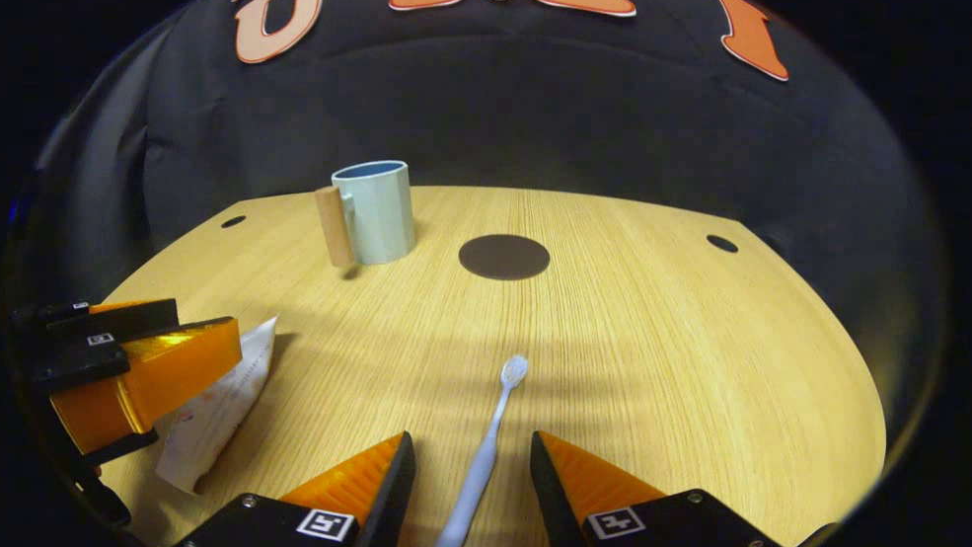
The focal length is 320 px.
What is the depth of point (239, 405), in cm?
16.1
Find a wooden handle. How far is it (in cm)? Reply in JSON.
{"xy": [327, 195], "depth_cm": 23.3}
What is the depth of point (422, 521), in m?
0.12
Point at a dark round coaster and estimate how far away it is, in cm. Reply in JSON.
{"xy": [501, 257], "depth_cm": 32.1}
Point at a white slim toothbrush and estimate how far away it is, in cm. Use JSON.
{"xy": [458, 525], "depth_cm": 11.6}
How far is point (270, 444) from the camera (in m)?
0.15
